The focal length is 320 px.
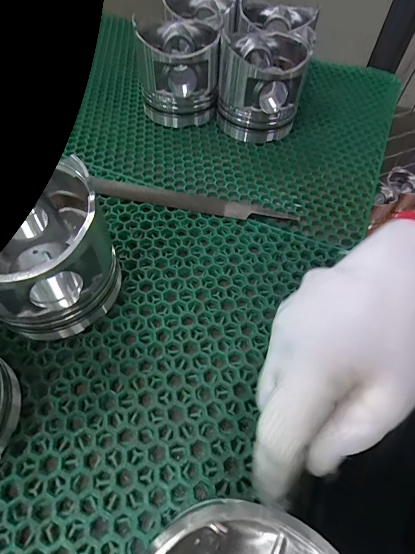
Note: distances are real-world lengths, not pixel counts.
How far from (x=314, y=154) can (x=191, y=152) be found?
0.14 m

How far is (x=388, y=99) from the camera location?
1.477ft

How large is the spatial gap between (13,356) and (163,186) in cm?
19.1

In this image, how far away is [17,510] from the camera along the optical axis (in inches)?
6.70

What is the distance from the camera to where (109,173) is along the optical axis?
0.31m

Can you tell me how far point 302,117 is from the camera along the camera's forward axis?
392 mm

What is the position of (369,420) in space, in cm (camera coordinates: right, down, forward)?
(6.8, 6.0, 13.4)

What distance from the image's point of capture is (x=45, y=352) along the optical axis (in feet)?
0.71

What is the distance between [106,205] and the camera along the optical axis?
0.945 feet

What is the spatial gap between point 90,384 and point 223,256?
0.449ft

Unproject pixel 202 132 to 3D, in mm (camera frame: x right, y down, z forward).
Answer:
(-6, -164, 364)

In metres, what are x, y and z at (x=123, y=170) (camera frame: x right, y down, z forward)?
(-0.084, -0.106, 0.320)

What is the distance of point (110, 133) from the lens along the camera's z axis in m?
0.36

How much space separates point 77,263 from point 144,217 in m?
0.11

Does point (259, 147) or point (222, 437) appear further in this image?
point (259, 147)

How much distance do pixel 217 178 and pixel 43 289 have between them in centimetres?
20.3

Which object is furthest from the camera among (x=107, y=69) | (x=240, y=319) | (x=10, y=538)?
(x=107, y=69)

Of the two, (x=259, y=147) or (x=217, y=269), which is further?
(x=259, y=147)

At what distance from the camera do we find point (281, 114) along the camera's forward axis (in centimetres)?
35.2

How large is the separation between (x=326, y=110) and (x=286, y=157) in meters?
0.13

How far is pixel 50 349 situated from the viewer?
0.708 ft

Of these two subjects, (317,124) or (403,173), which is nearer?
(317,124)

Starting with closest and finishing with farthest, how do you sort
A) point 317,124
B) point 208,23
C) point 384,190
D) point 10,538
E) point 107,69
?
point 10,538
point 208,23
point 317,124
point 107,69
point 384,190
